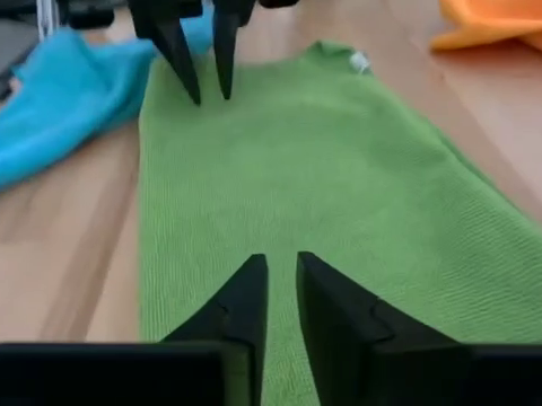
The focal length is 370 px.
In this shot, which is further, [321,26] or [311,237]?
[321,26]

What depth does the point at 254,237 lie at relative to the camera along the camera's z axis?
198 mm

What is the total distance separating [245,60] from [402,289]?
276 millimetres

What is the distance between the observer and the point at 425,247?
0.188m

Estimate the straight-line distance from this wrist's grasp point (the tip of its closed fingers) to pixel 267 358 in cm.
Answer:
6.1

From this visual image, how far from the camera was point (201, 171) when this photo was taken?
0.784ft

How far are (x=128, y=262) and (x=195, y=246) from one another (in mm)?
37

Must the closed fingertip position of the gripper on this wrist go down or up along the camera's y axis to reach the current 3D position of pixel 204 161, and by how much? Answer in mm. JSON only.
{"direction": "up", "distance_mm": 47}

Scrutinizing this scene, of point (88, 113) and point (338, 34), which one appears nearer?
point (88, 113)

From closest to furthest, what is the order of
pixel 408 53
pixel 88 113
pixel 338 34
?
pixel 88 113 → pixel 408 53 → pixel 338 34

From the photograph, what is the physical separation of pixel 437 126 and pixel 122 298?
230 millimetres

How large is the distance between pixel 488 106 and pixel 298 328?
0.738 ft

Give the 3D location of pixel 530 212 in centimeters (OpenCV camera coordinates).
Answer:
(13.6, 0.5, 20.1)

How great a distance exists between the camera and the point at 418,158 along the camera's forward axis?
0.781 feet

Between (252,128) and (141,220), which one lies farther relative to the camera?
(252,128)

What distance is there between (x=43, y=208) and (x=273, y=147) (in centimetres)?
15.7

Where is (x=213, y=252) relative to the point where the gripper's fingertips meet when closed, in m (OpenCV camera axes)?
(-0.033, 0.007, 0.083)

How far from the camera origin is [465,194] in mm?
213

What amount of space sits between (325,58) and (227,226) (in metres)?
0.199

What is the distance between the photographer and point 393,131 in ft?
0.844

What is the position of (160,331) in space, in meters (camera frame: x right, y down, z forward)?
(-0.050, 0.058, 0.160)

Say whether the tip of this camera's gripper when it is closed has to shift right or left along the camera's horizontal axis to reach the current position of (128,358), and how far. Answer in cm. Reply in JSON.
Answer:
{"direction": "left", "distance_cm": 1.6}

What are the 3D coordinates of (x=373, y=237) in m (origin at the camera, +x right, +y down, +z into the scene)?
(0.053, 0.018, 0.194)

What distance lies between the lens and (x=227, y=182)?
0.232 metres

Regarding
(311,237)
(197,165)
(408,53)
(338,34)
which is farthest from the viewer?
(338,34)

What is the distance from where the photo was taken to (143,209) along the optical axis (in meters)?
0.217

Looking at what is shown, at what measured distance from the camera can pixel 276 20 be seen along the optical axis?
43.6 centimetres
